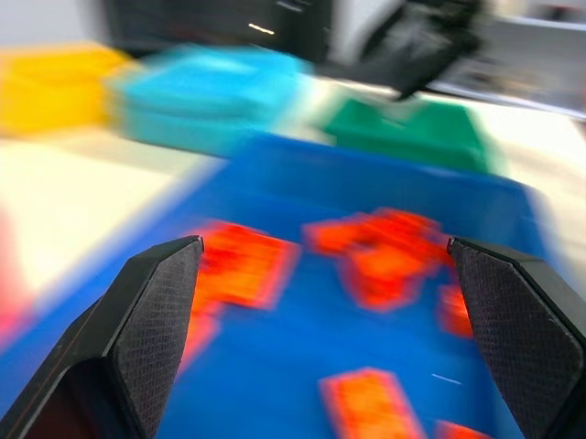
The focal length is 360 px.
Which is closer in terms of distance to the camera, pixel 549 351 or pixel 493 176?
pixel 549 351

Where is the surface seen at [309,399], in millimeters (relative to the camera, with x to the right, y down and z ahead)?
(9, 91, 183)

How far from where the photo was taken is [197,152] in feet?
1.403

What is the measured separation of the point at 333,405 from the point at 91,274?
135 mm

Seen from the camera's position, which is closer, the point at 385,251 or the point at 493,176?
the point at 385,251

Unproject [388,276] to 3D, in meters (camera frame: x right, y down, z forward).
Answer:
(0.062, 0.036, 0.232)

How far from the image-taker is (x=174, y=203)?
0.738 feet

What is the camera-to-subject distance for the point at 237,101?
385 mm

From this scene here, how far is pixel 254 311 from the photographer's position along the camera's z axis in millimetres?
228

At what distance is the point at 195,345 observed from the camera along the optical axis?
0.680 feet

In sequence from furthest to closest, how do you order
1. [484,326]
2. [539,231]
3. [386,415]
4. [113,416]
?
[539,231], [386,415], [484,326], [113,416]

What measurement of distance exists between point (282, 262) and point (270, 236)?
1.34 inches

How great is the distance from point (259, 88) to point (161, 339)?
1.251 ft

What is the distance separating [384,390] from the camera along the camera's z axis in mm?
178

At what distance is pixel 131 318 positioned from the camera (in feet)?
0.201

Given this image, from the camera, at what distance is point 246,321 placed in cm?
22.2

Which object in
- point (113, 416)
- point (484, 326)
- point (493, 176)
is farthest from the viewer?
point (493, 176)

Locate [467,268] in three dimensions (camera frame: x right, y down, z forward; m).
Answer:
(0.045, 0.012, 0.092)

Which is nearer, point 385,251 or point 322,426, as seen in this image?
point 322,426

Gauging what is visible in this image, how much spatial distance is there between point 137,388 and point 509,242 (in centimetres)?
27.2

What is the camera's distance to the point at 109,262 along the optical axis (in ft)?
0.588

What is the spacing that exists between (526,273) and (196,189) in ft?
0.678

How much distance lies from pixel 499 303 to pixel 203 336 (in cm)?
17.4
